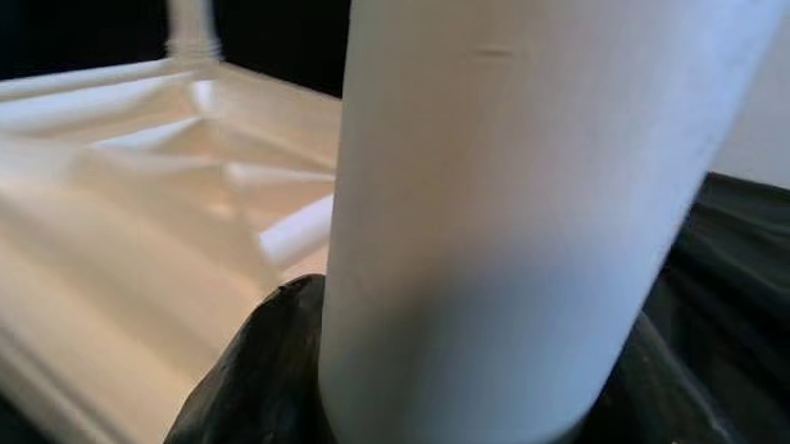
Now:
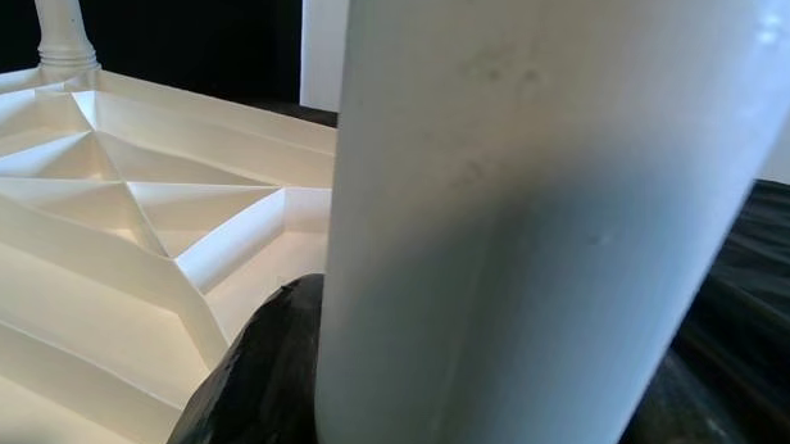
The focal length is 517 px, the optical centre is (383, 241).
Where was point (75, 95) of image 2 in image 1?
[196, 84]
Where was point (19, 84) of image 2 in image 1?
[154, 71]
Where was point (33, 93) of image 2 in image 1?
[163, 80]
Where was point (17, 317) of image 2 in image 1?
[121, 270]
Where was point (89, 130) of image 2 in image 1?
[203, 115]
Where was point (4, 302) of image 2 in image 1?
[113, 257]
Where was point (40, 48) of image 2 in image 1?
[170, 41]
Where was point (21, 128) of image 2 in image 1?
[149, 111]
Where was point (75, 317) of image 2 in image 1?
[166, 276]
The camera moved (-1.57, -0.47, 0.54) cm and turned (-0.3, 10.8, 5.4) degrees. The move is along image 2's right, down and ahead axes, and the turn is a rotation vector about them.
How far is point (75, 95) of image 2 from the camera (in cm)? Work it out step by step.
Same point in image 1: (196, 84)
Lens distortion: small
Without the rotation = (196, 84) rotated by (0.3, -10.8, -5.4) degrees = (60, 91)
Shift in x = 60 - 75 = -15 px
Pixels from centre = 60 - 383 = -323 px
Depth = (focal length · move right - pixels from centre · move ahead) / shift = (517 · (-1.57) - (-323) · 0.54) / (-15) = (-811.69 - (-174.42)) / (-15) = -637.27 / (-15) = 42.5 cm
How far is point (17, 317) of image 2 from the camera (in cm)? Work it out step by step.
Same point in image 1: (121, 270)
Lens distortion: small
Without the rotation = (121, 270) rotated by (0.3, -10.8, -5.4) degrees = (-11, 303)
Shift in x = -11 - 17 = -28 px
Pixels from centre = -11 - 383 = -394 px
Depth = (focal length · move right - pixels from centre · move ahead) / shift = (517 · (-1.57) - (-394) · 0.54) / (-28) = (-811.69 - (-212.76)) / (-28) = -598.93 / (-28) = 21.4 cm
